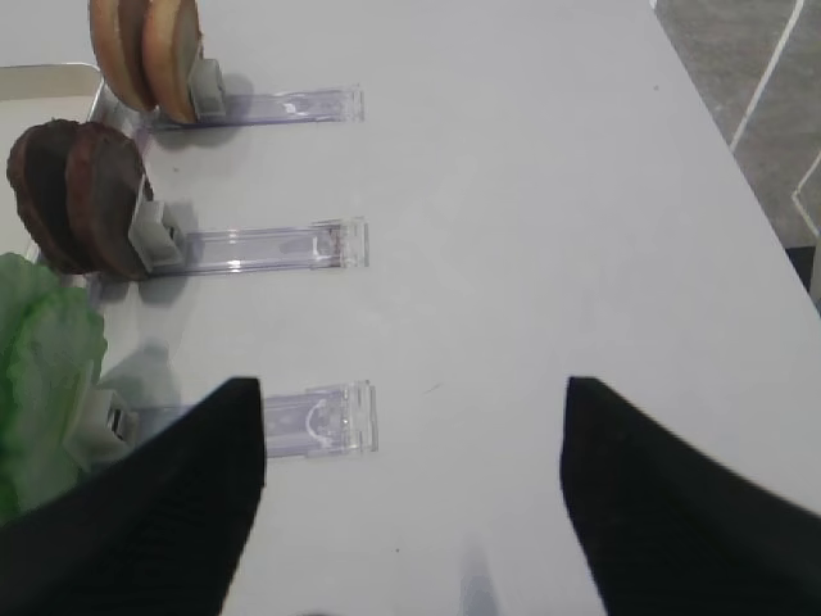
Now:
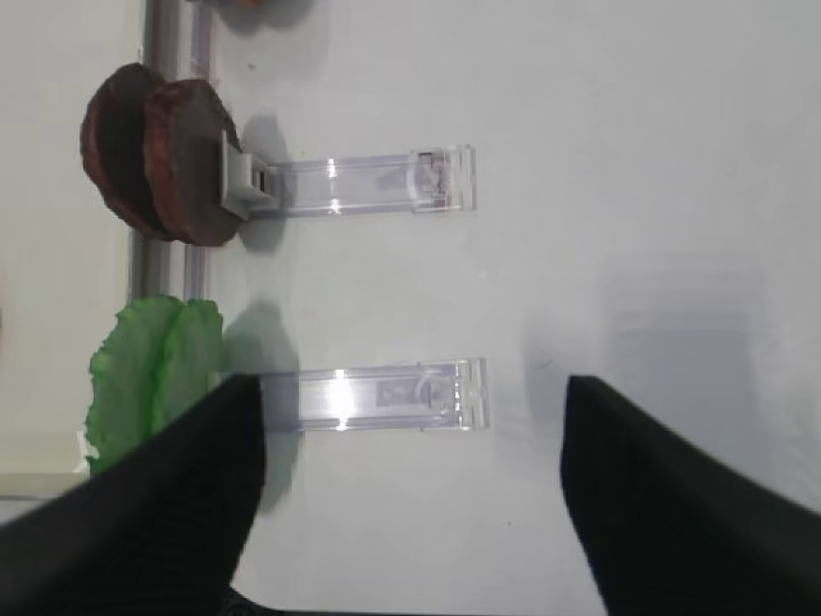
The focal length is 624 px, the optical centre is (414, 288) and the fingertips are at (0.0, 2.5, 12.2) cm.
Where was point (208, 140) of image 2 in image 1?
[126, 187]
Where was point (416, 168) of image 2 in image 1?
[316, 236]
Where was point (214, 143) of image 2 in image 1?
[132, 192]
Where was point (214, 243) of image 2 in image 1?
[119, 269]
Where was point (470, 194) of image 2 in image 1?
[363, 255]
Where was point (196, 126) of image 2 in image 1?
[117, 169]
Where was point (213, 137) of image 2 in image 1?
[131, 187]
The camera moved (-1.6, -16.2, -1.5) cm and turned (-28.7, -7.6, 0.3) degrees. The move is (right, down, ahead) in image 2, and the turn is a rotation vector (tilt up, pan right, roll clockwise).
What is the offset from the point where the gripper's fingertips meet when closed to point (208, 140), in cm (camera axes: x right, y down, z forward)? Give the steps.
Same point in image 1: (126, 187)
Lens distortion: small
Corrected for the turn = (126, 187) rotated by (28.7, 7.6, -0.3) degrees = (166, -177)
Parallax in y = -177 - 140 = -317 px
Pixels from centre = -177 - 288 = -465 px
Depth = (focal length · move down - pixels from centre · move ahead) / parallax = (624 · (-16.2) - (-465) · (-1.5)) / (-317) = (-10108.8 - 697.5) / (-317) = -10806.3 / (-317) = 34.1 cm
Right of the camera = (x - centre x) · depth / focal length = (208 - 414) · 34.1 / 624 = -11.3 cm
Down from the camera = (y - centre y) · depth / focal length = (140 - 288) · 34.1 / 624 = -8.1 cm
Offset = (right, down, depth) - fingertips = (-11.3, -8.1, 34.1) - (0.0, 2.5, 12.2) = (-11.3, -10.6, 21.9) cm
Would the fingertips close on that exact spot? no
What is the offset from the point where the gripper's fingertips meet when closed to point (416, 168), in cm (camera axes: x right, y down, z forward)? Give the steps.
Same point in image 1: (316, 236)
Lens distortion: small
Corrected for the turn = (316, 236) rotated by (28.7, 7.6, -0.3) degrees = (390, -121)
Parallax in y = -121 - 168 = -289 px
Pixels from centre = -121 - 288 = -409 px
Depth = (focal length · move down - pixels from centre · move ahead) / parallax = (624 · (-16.2) - (-409) · (-1.5)) / (-289) = (-10108.8 - 613.5) / (-289) = -10722.3 / (-289) = 37.1 cm
Right of the camera = (x - centre x) · depth / focal length = (416 - 414) · 37.1 / 624 = 0.1 cm
Down from the camera = (y - centre y) · depth / focal length = (168 - 288) · 37.1 / 624 = -7.1 cm
Offset = (right, down, depth) - fingertips = (0.1, -7.1, 37.1) - (0.0, 2.5, 12.2) = (0.1, -9.6, 24.9) cm
Would the fingertips close on that exact spot? no
